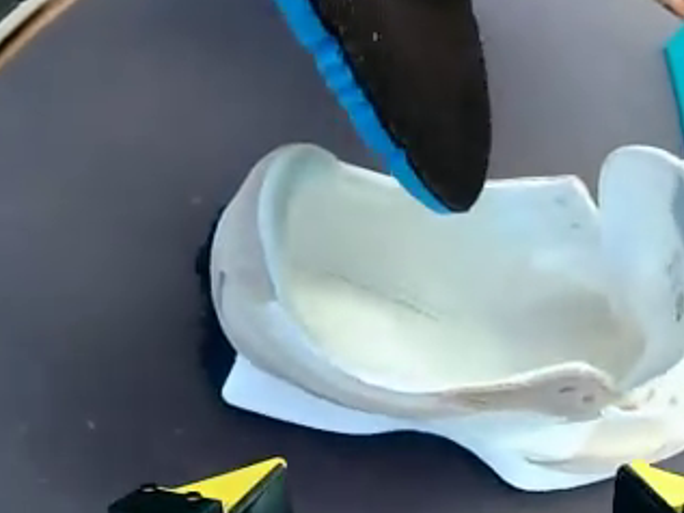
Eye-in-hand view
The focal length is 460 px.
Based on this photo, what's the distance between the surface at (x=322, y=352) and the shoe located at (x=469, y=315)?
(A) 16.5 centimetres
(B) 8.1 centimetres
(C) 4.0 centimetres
B
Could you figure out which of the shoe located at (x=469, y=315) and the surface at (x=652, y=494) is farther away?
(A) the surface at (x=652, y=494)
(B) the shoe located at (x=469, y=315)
B
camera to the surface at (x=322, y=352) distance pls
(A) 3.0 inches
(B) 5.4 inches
B
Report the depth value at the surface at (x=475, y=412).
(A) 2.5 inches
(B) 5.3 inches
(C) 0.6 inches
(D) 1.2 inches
B
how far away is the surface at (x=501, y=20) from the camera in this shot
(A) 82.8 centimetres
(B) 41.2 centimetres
B
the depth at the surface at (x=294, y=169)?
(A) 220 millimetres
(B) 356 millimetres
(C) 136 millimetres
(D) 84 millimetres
C
